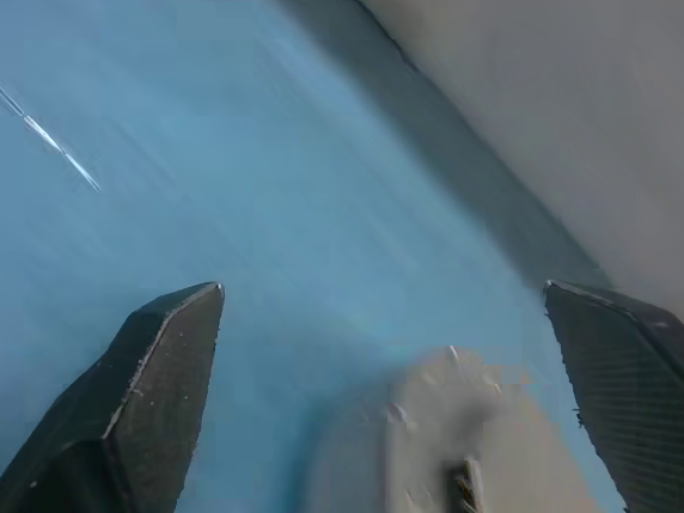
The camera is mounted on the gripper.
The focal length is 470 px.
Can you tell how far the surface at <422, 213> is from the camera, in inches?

11.6 in

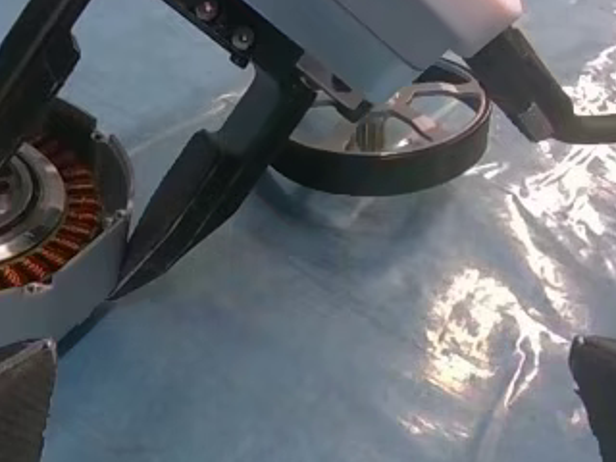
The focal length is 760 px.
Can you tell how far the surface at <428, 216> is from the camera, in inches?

10.9 in

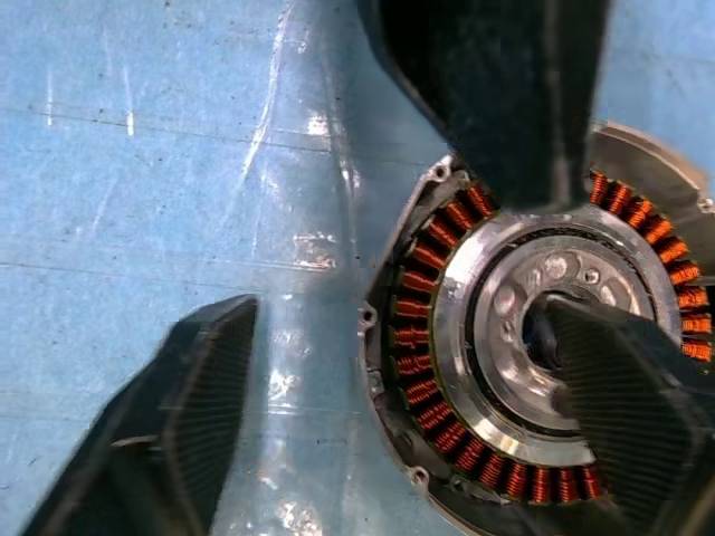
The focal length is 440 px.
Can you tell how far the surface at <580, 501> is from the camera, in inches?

3.7 in

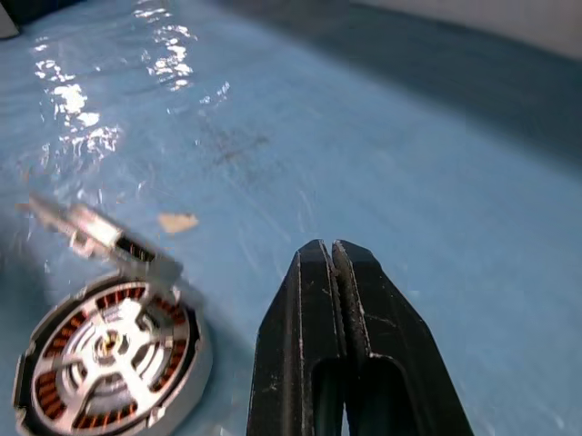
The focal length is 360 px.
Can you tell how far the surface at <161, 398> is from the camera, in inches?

6.5 in

